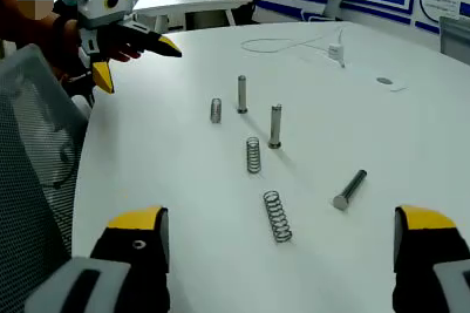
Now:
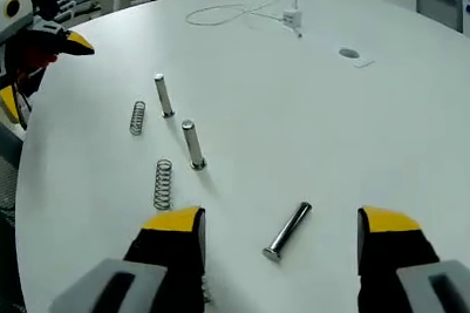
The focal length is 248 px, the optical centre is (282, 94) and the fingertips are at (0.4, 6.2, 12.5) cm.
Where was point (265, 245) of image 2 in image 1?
[335, 195]
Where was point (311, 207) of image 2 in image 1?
[366, 175]
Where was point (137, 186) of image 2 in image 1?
[221, 160]
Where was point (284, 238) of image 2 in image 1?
[350, 189]
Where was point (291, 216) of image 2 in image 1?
[353, 177]
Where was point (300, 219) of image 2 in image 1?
[360, 180]
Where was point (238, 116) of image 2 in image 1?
[302, 116]
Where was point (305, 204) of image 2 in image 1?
[363, 171]
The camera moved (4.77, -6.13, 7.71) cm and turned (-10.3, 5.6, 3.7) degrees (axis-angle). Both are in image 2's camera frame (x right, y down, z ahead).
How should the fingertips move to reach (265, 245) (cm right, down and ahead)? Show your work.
In image 1: (335, 195)
Lens distortion: too large to triangulate
Depth by eye ≈ 17.4 cm
Right of the camera ≈ -1.4 cm
Down from the camera ≈ 12.3 cm
Offset = (right, down, depth) - fingertips = (-1.4, 12.3, 17.4) - (0.4, 6.2, 12.5) = (-1.8, 6.1, 4.9) cm
Between the fingers? no
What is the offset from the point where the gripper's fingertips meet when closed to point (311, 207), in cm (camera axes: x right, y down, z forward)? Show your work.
In image 1: (366, 175)
Lens distortion: large, but it mostly cancels out here
With the camera's turn undone = (366, 175) rotated by (10.3, -5.6, -3.7) degrees = (340, 122)
Parallax in y = 122 - 207 = -85 px
Pixels from centre = 122 - 94 = 28 px
Depth = (focal length * move down - pixels from centre * move ahead) / parallax = (248 * (-6.13) - 28 * 7.71) / (-85) = (-1520.24 - 215.88) / (-85) = -1736.12 / (-85) = 20.4 cm
Right of the camera ≈ 2.6 cm
Down from the camera ≈ 10.2 cm
Offset = (right, down, depth) - fingertips = (2.6, 10.2, 20.4) - (0.4, 6.2, 12.5) = (2.2, 4.0, 7.9) cm
Between the fingers? no
